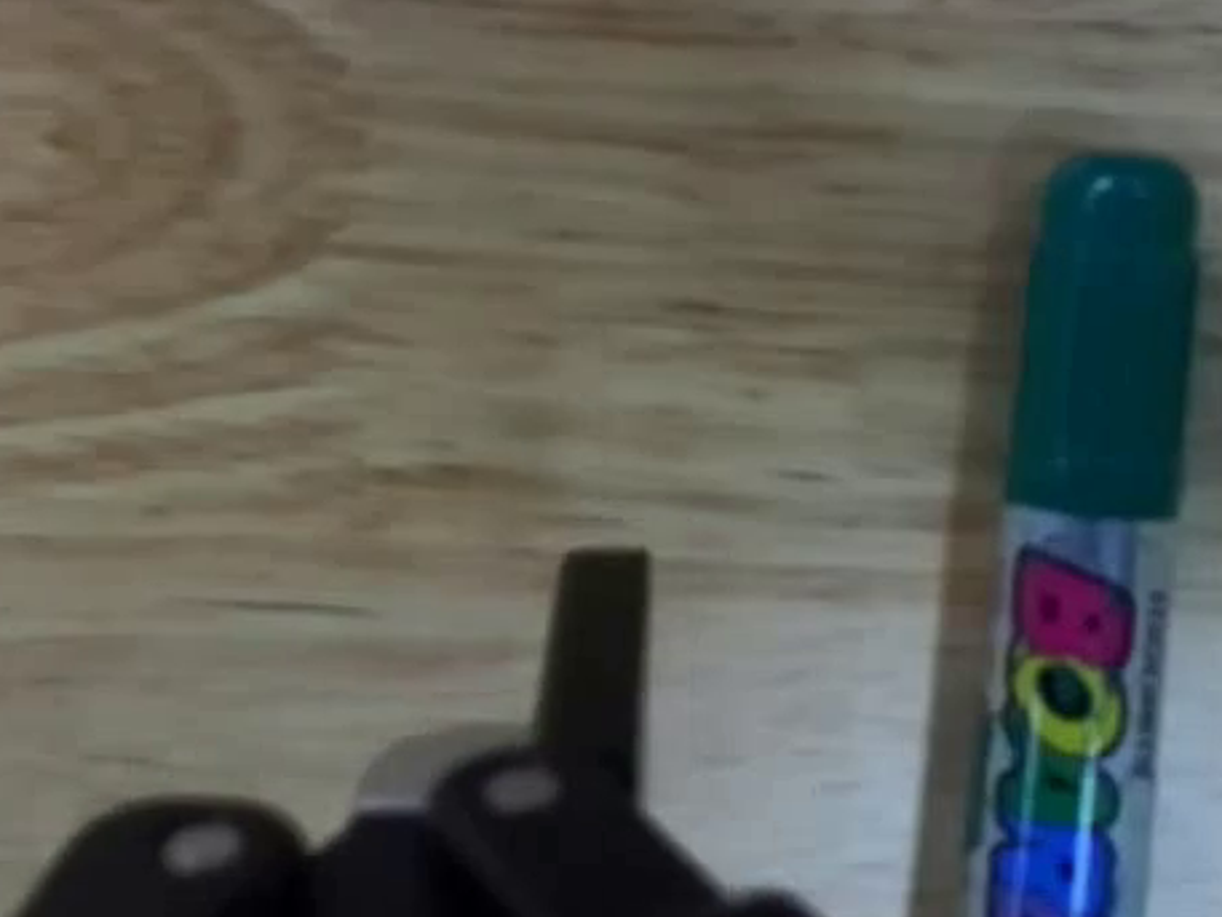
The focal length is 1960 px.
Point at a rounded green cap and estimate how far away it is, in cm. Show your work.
Position in the image: (1108, 311)
Opposite edges: (1091, 513), (1121, 156)
Size in the image = sqrt((1121 - 1091)^2 + (513 - 156)^2) = 358 px
Actual size: about 3.4 cm
Distance from the camera = focal length * actual size / size in the image = 1960 * 3.4 / 358 = 18.6 cm
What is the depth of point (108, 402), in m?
0.19
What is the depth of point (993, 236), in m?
0.19
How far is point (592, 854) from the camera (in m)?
0.12
